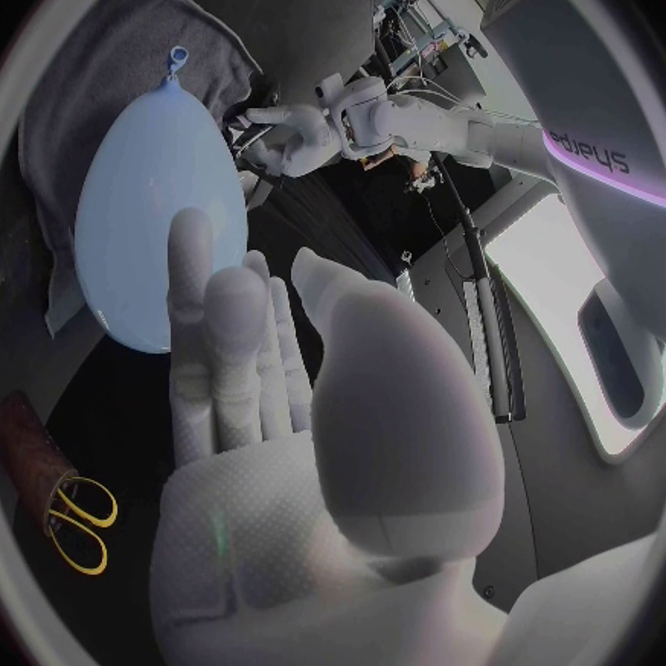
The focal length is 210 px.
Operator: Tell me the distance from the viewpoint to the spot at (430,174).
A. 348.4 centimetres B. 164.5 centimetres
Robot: B. 164.5 centimetres
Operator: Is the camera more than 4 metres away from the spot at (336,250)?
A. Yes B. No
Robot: B. No
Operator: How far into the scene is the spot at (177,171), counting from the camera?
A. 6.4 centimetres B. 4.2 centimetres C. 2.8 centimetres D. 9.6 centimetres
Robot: D. 9.6 centimetres
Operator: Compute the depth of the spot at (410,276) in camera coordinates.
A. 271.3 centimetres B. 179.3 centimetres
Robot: A. 271.3 centimetres
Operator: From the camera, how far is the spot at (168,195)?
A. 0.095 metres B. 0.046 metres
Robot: A. 0.095 metres
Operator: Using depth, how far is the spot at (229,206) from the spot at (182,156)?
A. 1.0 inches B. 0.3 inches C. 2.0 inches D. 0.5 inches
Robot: C. 2.0 inches
